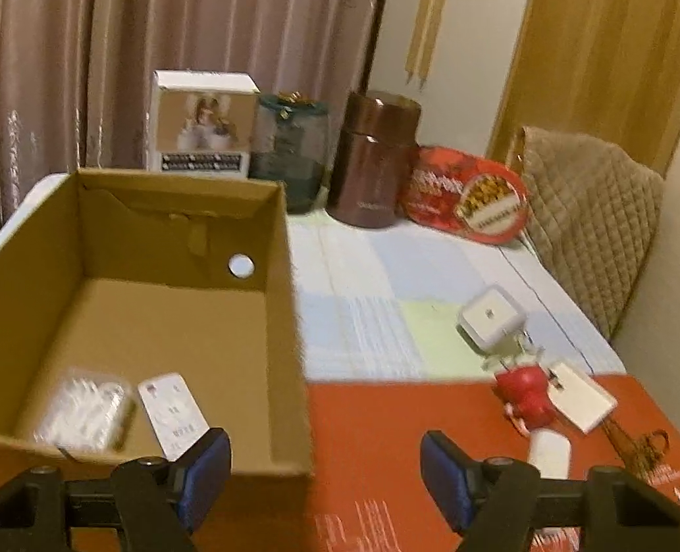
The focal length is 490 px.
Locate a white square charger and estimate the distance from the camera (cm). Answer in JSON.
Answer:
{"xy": [490, 316], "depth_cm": 51.6}

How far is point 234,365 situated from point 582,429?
1.128 ft

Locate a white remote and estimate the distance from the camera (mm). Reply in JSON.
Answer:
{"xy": [174, 412], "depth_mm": 349}

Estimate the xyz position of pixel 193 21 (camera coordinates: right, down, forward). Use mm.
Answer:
(-449, -807, 1347)

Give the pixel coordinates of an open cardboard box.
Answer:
(289,323)

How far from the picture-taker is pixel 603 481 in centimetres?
8.2

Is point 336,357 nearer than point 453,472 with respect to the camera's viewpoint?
No

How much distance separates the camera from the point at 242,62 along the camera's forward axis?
141.4 cm

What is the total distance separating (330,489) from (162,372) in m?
0.176

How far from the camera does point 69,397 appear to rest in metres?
0.321

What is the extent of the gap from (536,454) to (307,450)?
0.870 feet

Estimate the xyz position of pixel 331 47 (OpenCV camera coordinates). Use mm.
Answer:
(-25, -756, 1498)

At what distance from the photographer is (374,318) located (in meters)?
0.535

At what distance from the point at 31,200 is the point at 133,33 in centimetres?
91.2

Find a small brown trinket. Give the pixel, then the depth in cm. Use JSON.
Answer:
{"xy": [638, 445], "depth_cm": 40.5}

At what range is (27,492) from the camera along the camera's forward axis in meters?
0.074

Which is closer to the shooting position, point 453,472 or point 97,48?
point 453,472

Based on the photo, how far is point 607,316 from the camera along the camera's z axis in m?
1.006

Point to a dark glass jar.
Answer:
(289, 149)

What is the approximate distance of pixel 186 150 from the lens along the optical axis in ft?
2.002

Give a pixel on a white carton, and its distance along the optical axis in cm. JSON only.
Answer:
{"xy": [203, 122], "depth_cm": 59.9}

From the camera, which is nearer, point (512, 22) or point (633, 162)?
point (512, 22)

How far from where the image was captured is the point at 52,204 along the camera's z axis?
0.381 meters
